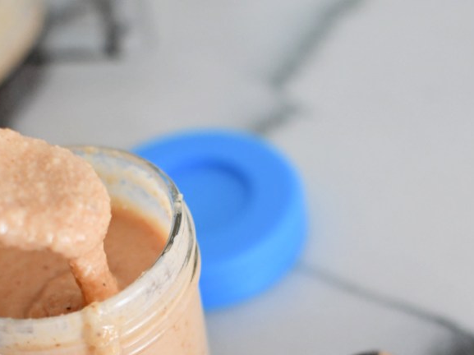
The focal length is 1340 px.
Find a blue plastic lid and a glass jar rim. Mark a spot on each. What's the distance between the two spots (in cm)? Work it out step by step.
Blue plastic lid: at (236, 209), depth ≈ 56.6 cm
Glass jar rim: at (77, 317), depth ≈ 39.3 cm
Offset across the image ≈ 7.1 cm
Depth offset = 56.6 - 39.3 = 17.3 cm
Distance = √(offset across the image² + depth offset²) = √(7.1² + 17.3²) = 18.7 cm
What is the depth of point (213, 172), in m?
0.587
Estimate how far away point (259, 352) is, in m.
0.529
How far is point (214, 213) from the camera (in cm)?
56.6
